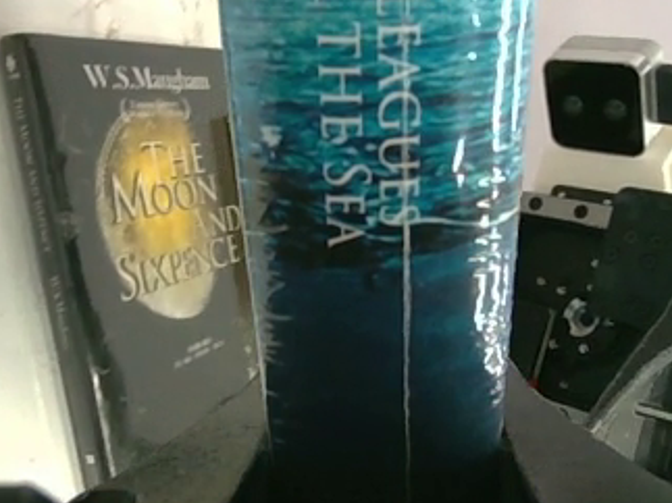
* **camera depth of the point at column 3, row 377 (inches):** 13.4
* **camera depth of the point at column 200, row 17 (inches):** 19.1
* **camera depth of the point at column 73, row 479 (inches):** 14.5
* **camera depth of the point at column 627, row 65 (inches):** 11.6
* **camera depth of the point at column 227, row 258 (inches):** 18.0
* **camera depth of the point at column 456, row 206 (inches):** 2.8
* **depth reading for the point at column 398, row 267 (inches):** 2.9
